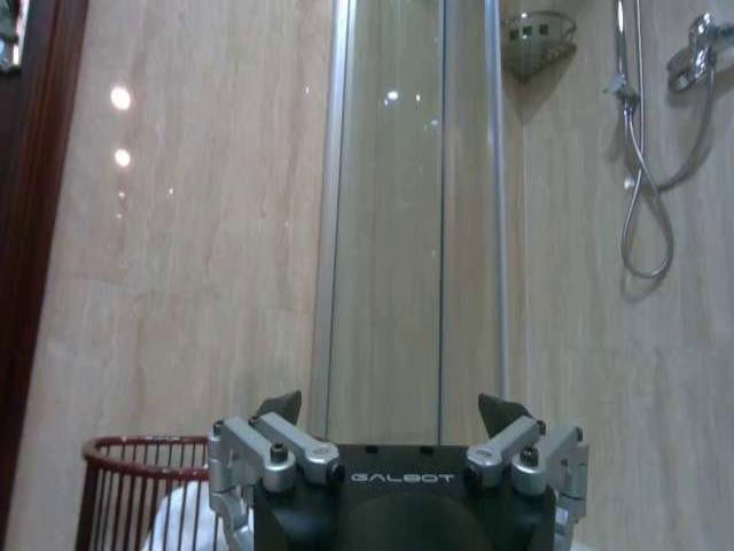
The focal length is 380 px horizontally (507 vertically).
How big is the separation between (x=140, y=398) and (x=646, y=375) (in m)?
1.29

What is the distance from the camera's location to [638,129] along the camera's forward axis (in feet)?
3.88

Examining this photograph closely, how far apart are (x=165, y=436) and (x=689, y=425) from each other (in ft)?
4.12

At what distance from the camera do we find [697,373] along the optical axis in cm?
99.0

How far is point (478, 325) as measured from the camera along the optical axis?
57.4 centimetres

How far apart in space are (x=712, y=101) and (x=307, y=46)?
1142mm

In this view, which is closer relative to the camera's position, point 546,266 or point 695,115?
point 695,115

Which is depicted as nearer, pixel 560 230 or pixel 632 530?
pixel 632 530

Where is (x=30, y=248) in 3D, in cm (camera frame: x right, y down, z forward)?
(-57.5, -3.9, 62.1)

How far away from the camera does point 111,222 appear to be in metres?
0.70

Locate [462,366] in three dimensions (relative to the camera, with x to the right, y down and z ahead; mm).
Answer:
(139, 101, 578)

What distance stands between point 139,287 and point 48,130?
0.25 metres

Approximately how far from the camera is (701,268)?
1020 millimetres

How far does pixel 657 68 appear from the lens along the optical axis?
1175mm

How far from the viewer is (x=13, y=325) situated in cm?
60.0

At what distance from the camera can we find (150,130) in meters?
0.76

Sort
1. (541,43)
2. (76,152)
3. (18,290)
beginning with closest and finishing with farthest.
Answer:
1. (18,290)
2. (76,152)
3. (541,43)

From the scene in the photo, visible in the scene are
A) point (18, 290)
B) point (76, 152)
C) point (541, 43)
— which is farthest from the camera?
point (541, 43)

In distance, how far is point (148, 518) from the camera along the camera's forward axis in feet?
1.61

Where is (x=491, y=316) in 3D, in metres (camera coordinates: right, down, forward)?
(0.180, 0.041, 0.565)

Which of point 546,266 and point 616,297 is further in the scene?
point 546,266

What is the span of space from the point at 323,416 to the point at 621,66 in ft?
4.23

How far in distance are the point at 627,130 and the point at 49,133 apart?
151.1 centimetres
